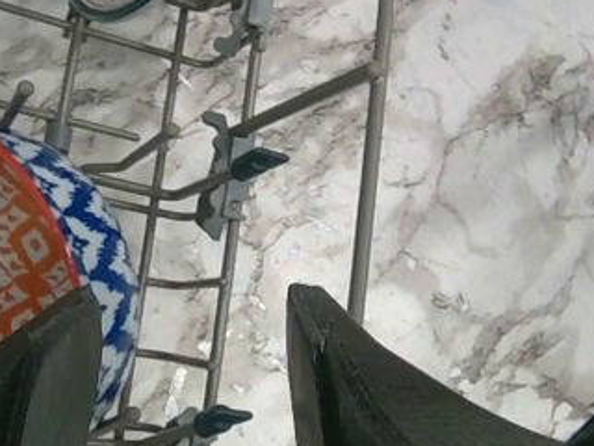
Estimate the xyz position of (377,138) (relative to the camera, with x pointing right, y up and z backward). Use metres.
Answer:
(0.022, 0.023, -0.203)

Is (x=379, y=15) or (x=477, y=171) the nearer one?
(x=379, y=15)

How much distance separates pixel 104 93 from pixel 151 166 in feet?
0.130

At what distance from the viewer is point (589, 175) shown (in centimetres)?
50.6

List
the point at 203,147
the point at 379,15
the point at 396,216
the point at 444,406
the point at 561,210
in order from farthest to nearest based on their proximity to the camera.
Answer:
1. the point at 561,210
2. the point at 396,216
3. the point at 203,147
4. the point at 379,15
5. the point at 444,406

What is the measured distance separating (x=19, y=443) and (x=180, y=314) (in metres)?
0.255

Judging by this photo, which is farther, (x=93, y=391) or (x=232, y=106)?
(x=232, y=106)

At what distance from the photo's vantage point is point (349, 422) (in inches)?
3.28

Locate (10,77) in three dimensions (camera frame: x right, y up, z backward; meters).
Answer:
(-0.126, 0.064, -0.307)

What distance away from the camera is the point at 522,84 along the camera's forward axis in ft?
1.581

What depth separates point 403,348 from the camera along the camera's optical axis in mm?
406

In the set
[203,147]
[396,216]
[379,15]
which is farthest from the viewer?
[396,216]

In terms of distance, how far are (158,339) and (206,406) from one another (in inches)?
3.24

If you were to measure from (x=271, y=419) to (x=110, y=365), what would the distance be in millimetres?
178

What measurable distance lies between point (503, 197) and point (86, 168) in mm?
262

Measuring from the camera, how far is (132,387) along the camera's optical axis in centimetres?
32.1

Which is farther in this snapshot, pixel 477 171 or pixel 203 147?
pixel 477 171

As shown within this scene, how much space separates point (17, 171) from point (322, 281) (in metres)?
0.222

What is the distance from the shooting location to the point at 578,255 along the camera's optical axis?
0.491 meters

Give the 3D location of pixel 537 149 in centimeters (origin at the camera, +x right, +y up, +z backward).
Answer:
(15.3, 4.7, -48.2)

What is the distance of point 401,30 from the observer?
17.00 inches

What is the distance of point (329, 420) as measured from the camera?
93mm

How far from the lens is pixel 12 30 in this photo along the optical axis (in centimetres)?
30.9
